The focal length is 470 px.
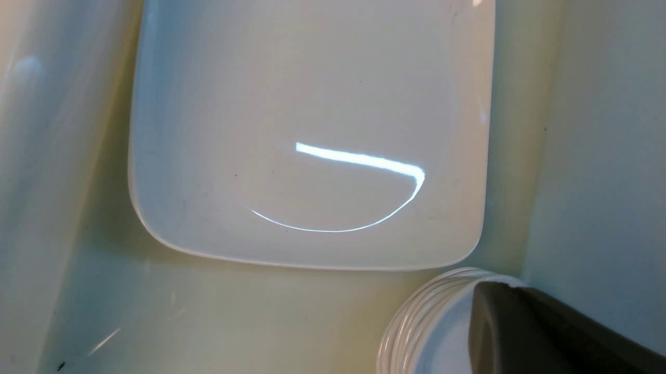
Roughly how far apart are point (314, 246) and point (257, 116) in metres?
0.09

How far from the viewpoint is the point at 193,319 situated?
31.0 cm

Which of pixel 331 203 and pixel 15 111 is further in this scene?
pixel 331 203

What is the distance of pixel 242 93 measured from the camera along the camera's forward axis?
0.986 ft

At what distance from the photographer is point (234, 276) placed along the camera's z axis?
0.32 metres

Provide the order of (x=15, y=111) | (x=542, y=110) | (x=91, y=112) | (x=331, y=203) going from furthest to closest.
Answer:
(x=542, y=110) → (x=331, y=203) → (x=91, y=112) → (x=15, y=111)

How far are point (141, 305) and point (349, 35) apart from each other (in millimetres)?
227

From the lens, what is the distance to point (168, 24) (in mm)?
281

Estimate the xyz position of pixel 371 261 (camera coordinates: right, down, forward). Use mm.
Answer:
(25, 46, 315)

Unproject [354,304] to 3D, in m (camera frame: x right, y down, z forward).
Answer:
(0.014, 0.083, 0.349)

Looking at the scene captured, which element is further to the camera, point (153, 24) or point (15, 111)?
point (153, 24)

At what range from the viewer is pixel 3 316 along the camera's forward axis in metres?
0.22

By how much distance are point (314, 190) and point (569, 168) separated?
0.731ft

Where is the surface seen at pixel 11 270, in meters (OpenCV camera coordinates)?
(-0.144, 0.035, 0.209)

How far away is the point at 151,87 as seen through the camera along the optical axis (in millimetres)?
273

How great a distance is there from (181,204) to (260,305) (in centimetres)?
9.5

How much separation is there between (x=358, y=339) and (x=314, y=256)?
87 mm

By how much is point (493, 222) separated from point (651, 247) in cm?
11.4

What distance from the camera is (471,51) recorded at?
35.1 cm

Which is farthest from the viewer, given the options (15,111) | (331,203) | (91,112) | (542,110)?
(542,110)

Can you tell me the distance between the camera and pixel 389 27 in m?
0.34

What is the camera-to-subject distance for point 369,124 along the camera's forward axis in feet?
1.08

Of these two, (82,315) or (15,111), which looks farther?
(82,315)
